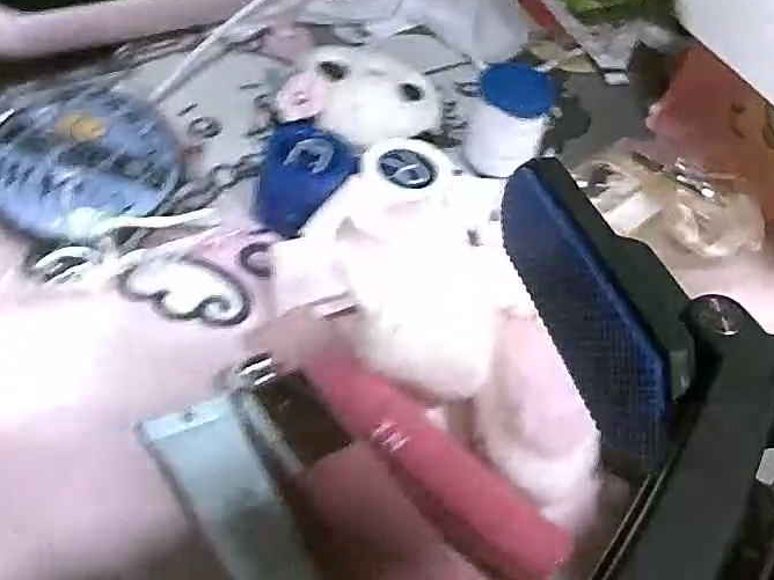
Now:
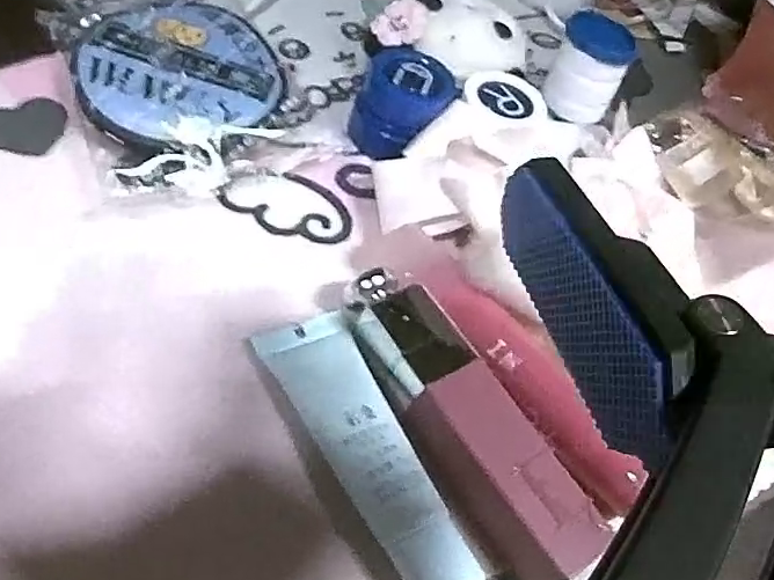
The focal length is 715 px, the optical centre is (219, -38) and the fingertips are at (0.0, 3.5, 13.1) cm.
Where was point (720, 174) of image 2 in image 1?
[654, 216]
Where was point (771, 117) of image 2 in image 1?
[714, 146]
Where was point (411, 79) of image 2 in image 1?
[306, 156]
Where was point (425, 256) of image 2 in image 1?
[315, 337]
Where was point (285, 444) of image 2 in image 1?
[176, 521]
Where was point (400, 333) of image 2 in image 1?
[281, 417]
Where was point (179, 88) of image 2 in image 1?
[75, 183]
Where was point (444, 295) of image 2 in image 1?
[328, 378]
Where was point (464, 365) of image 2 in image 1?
[344, 447]
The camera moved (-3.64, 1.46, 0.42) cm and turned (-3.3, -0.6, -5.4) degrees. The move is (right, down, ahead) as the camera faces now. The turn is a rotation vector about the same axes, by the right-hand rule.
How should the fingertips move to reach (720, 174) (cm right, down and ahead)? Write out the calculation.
In image 1: (654, 216)
Lens distortion: too large to triangulate
Depth by eye ≈ 20.5 cm
Right of the camera ≈ 18.2 cm
Down from the camera ≈ 7.7 cm
Offset = (right, down, depth) - fingertips = (18.2, 7.7, 20.5) - (0.0, 3.5, 13.1) = (18.2, 4.2, 7.4) cm
Would the fingertips close on that exact spot? no
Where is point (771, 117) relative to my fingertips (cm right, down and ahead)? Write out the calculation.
In image 1: (714, 146)
Lens distortion: too large to triangulate
Depth by eye ≈ 22.9 cm
Right of the camera ≈ 23.2 cm
Down from the camera ≈ 6.5 cm
Offset = (right, down, depth) - fingertips = (23.2, 6.5, 22.9) - (0.0, 3.5, 13.1) = (23.2, 3.0, 9.8) cm
Would the fingertips close on that exact spot? no
